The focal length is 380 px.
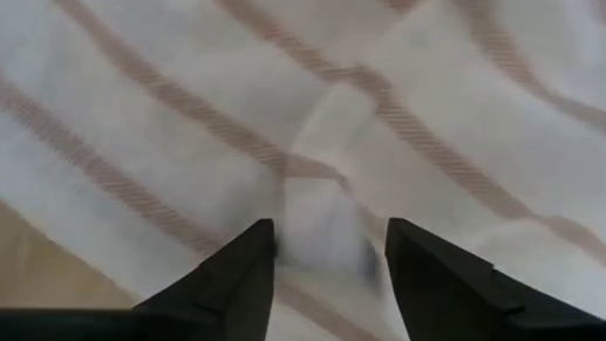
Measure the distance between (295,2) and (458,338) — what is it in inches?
3.89

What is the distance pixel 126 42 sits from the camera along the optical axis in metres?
0.107

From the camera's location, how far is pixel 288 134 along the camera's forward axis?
0.118 metres

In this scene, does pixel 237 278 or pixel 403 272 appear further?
pixel 403 272

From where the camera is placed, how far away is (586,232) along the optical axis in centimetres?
13.8

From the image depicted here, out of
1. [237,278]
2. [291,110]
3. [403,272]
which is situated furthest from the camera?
[291,110]

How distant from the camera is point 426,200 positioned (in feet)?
0.412

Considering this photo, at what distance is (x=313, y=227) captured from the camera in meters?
0.118

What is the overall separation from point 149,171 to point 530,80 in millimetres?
126

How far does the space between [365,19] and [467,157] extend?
5.5 cm

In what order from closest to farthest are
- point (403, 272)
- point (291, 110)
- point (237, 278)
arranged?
point (237, 278) → point (403, 272) → point (291, 110)

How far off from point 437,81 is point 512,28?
0.029 m

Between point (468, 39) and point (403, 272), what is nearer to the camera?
point (403, 272)

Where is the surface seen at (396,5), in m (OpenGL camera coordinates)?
(0.029, 0.052, -0.120)

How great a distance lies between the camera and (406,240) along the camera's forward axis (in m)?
0.089

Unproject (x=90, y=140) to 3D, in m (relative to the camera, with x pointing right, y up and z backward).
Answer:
(-0.062, 0.009, -0.108)

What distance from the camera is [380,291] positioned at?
12.6 cm

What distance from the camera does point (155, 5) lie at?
0.108 meters

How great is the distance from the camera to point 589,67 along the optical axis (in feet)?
0.432

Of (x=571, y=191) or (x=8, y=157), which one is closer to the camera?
(x=8, y=157)

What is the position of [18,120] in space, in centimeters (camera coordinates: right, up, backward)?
(-8.1, 1.4, -10.3)

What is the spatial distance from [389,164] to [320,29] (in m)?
0.047

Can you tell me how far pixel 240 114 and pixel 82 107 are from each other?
1.80 inches
